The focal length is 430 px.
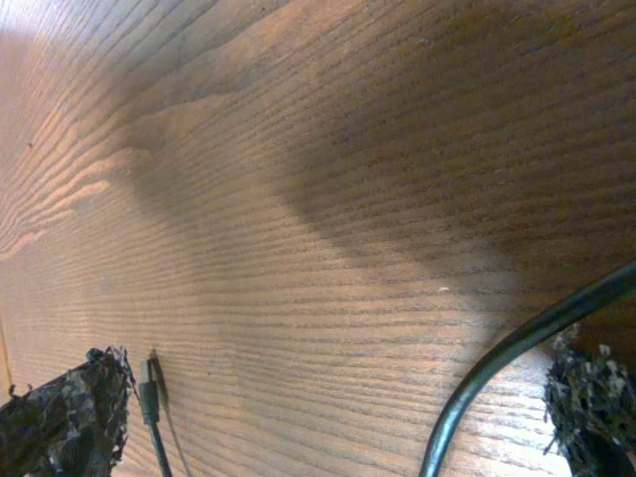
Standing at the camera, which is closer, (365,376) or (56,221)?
(365,376)

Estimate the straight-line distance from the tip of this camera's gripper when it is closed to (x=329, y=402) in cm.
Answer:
5.9

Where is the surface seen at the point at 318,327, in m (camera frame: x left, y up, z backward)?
(0.000, -0.031, -0.149)

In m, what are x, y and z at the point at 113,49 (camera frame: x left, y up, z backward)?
(0.112, 0.104, -0.237)

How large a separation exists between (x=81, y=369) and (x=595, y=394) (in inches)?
3.85

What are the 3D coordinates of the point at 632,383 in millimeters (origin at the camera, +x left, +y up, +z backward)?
(-55, -25, -73)

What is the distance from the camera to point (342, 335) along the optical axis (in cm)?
14.1

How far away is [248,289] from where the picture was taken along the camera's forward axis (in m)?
0.174

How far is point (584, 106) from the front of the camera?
0.085 meters

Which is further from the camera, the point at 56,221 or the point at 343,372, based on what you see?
the point at 56,221

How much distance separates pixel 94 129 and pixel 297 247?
0.624ft

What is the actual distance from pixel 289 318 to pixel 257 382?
38 millimetres

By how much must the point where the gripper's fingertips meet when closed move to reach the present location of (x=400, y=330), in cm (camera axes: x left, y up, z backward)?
(-2.2, 0.8, -2.9)

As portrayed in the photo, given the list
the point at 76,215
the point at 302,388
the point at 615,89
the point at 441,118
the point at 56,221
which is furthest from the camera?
the point at 56,221

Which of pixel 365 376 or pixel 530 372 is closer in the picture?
pixel 530 372

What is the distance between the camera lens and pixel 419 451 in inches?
4.91

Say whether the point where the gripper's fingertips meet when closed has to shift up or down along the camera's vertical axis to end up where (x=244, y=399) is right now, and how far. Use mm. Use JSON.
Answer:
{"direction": "down", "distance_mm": 35}

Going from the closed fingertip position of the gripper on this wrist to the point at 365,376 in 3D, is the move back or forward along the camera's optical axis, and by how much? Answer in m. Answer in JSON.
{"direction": "forward", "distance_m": 0.041}

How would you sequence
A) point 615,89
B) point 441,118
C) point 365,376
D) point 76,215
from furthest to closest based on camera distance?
1. point 76,215
2. point 365,376
3. point 441,118
4. point 615,89

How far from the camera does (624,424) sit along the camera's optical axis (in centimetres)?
7.1

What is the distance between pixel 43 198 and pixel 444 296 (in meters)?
0.374

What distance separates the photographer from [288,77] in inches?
5.70

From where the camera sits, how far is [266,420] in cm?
17.6

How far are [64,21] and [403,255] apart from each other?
293mm

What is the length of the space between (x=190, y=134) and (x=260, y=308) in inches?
3.29

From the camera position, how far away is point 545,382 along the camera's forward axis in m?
0.097

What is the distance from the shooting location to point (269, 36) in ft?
0.488
